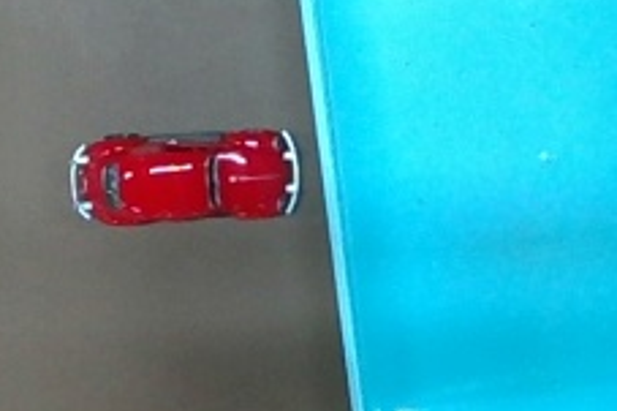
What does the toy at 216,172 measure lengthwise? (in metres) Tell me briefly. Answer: 0.115 metres, roughly.
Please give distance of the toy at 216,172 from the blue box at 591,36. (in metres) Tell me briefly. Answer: Somewhere around 0.209 metres.
